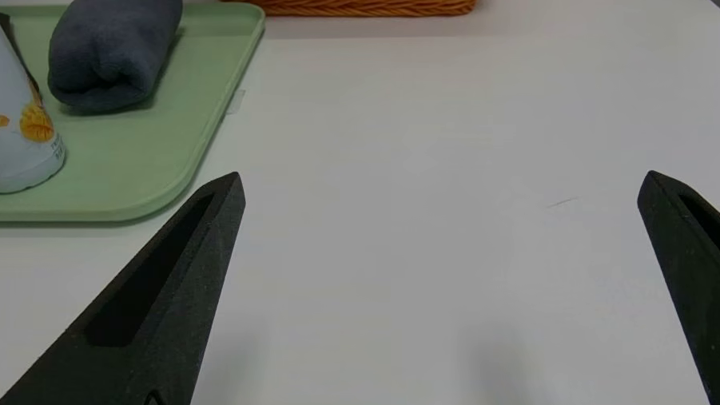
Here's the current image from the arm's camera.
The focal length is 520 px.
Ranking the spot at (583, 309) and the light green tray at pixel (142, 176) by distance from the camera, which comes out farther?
the light green tray at pixel (142, 176)

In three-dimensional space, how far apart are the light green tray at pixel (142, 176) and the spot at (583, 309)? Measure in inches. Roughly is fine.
about 10in

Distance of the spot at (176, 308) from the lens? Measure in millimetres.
about 85mm

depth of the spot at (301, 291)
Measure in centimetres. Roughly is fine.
about 23cm

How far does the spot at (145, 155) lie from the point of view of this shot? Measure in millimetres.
about 316mm

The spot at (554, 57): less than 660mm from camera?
yes

